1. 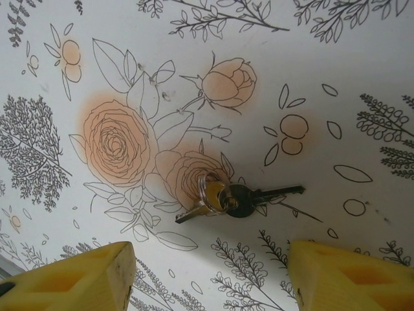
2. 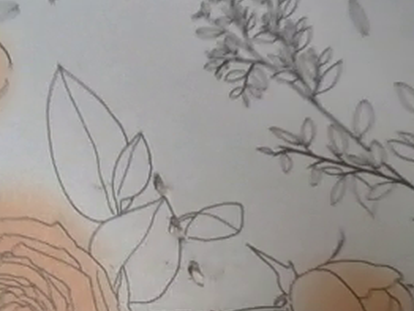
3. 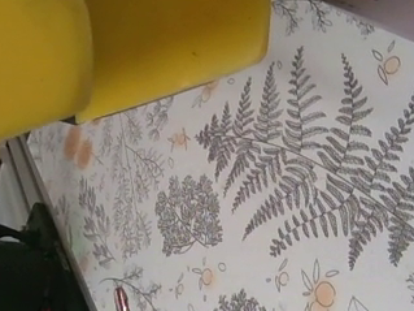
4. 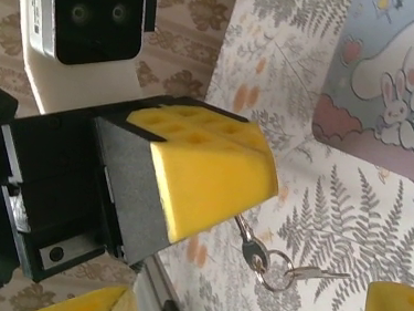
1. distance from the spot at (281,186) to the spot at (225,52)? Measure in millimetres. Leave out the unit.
316
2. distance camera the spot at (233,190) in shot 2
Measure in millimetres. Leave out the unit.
97
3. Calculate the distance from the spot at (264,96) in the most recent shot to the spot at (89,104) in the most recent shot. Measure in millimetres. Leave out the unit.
311
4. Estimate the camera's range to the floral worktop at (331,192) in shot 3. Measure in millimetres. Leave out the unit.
233
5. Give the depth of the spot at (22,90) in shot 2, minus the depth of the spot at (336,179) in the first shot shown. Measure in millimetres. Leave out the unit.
27
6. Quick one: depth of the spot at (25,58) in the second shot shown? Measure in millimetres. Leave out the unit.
107
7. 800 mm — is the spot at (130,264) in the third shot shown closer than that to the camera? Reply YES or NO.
YES
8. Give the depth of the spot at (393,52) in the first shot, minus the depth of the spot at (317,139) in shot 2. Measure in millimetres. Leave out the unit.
-27
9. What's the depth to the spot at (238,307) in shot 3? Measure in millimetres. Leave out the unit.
261
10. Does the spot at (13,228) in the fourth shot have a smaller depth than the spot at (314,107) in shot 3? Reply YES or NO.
YES
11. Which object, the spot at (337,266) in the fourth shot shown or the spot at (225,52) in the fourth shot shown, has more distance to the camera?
spot at (225,52) in the fourth shot shown
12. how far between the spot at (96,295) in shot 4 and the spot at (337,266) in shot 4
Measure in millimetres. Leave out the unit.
244
